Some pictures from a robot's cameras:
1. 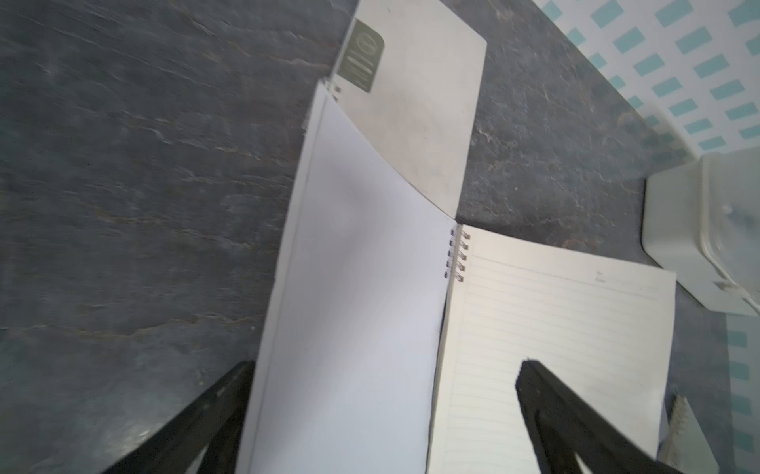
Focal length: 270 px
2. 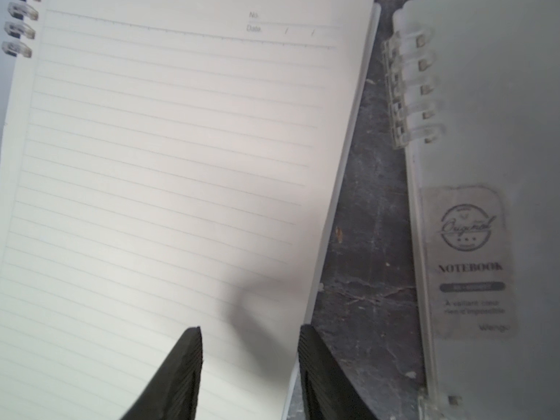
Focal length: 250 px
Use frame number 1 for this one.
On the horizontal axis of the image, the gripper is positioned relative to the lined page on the left.
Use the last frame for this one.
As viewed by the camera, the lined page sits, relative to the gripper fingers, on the left.
